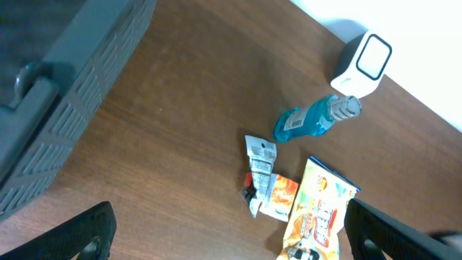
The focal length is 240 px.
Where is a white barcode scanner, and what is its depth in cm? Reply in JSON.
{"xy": [366, 53], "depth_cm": 49.7}
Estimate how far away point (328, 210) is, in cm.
45.0
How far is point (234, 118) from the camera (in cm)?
44.4
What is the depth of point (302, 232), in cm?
43.6
